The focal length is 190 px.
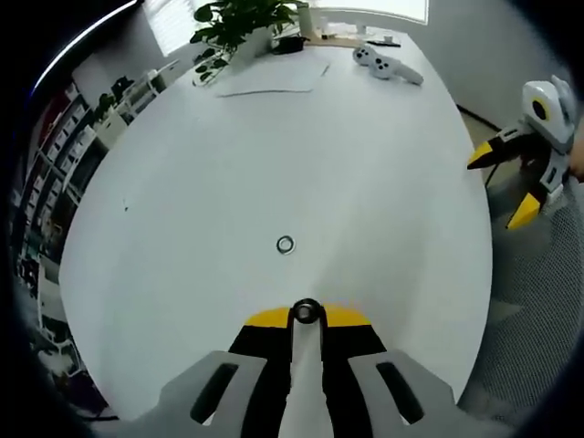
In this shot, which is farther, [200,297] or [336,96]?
[336,96]

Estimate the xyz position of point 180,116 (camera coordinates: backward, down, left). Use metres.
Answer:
(-0.377, -0.281, 0.325)

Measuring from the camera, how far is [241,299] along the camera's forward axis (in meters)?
0.174

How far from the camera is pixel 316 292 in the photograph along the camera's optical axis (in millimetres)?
170

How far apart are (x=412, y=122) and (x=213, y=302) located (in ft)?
1.249

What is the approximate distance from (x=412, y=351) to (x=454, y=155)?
0.273 m

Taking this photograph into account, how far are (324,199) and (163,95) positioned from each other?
0.930 metres

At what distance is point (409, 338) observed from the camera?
0.450 feet

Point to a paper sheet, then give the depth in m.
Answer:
(270, 84), 0.358 m

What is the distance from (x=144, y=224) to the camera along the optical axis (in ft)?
0.773

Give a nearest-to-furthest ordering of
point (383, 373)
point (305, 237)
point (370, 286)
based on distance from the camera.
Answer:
point (383, 373), point (370, 286), point (305, 237)

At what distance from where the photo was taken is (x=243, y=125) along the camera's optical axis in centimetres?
29.3

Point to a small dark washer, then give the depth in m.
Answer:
(306, 312), 0.121 m

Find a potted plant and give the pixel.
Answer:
[232,21]

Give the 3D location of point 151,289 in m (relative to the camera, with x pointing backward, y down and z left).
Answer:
(-0.188, 0.090, 0.202)

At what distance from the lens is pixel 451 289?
0.484ft

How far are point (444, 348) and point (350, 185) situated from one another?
0.210 m

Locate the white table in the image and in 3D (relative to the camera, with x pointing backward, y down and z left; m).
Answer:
(383, 211), at (-0.195, -0.012, -0.086)

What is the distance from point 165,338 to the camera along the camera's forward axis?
16.0 cm

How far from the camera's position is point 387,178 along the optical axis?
21.1 centimetres

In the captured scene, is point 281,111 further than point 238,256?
Yes
